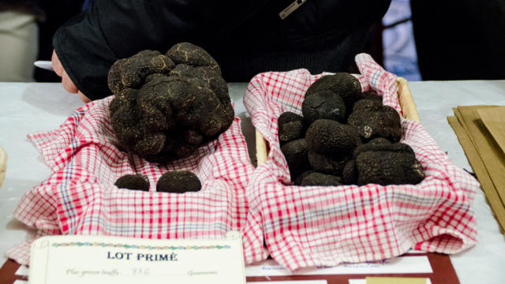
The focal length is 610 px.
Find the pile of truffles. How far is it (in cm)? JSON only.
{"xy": [346, 137], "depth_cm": 59.9}
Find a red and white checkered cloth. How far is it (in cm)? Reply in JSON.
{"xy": [126, 208], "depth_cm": 55.5}
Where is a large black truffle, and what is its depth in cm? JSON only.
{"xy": [168, 102], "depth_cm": 60.5}
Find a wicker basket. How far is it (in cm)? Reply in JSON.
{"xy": [402, 101], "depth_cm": 71.9}
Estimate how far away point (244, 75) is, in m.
0.847
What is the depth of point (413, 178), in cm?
56.2
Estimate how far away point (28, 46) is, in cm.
94.2
